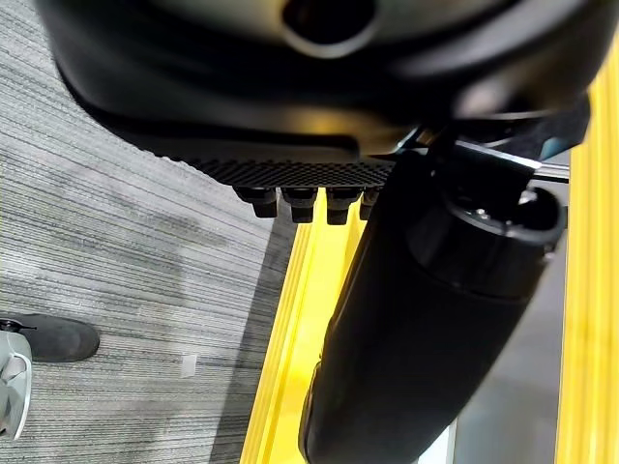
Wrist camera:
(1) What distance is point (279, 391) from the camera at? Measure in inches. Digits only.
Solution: 19.0
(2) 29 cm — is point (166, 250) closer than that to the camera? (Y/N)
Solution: N.
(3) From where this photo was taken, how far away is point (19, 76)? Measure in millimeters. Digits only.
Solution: 441
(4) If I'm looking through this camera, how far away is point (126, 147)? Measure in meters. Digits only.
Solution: 0.525
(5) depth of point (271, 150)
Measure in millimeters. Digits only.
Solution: 64
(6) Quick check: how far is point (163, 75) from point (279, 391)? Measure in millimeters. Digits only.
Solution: 517
